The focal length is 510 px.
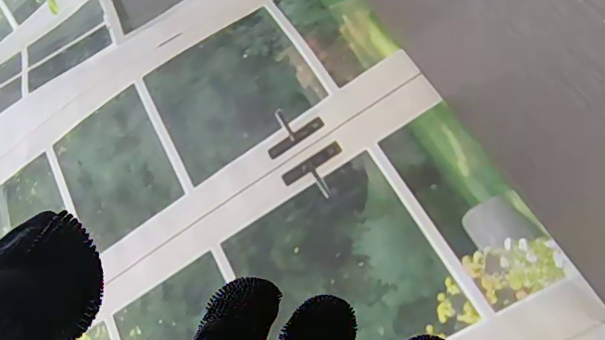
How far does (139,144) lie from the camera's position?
0.69 m

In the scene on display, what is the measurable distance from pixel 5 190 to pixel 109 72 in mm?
249

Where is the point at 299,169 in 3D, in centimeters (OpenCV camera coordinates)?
(-0.5, 0.0, 59.4)

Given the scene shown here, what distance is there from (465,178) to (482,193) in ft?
0.07

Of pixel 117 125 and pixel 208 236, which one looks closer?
pixel 208 236

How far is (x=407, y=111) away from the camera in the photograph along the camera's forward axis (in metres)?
0.58

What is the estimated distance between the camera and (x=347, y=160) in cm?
58.1

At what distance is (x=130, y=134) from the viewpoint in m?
0.70

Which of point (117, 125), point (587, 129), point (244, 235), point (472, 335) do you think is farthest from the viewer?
point (117, 125)

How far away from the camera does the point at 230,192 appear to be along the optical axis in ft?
2.01

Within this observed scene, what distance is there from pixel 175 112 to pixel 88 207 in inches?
7.14

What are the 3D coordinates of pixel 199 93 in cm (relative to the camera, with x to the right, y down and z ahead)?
(-14.0, -10.3, 68.6)

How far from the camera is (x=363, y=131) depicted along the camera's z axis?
0.59m

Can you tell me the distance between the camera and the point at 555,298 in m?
0.47

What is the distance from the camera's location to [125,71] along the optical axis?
2.467ft

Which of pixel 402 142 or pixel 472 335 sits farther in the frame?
pixel 402 142

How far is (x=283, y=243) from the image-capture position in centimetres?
56.5

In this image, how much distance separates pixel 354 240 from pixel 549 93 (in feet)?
0.81

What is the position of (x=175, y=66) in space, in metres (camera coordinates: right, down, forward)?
(-0.182, -0.147, 0.721)

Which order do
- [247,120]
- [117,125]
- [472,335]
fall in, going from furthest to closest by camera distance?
[117,125] → [247,120] → [472,335]

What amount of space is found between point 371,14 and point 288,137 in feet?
0.58

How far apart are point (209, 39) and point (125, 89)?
0.474ft
